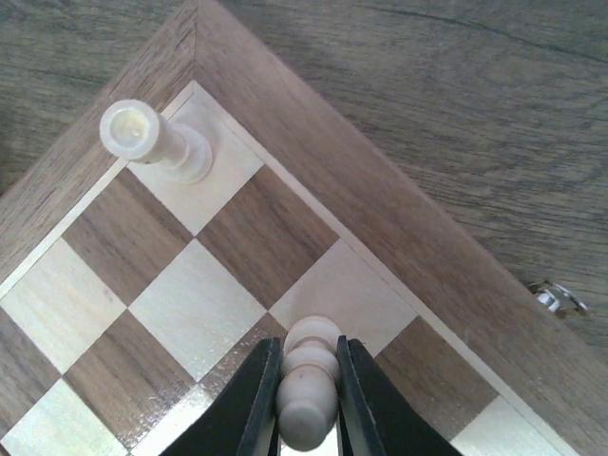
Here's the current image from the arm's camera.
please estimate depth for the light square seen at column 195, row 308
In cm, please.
Around 10.9 cm.
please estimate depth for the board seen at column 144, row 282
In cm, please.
Around 11.1 cm.
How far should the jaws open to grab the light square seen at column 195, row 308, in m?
Probably around 0.030 m.
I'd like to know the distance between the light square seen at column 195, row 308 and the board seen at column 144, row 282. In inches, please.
About 0.7 in.
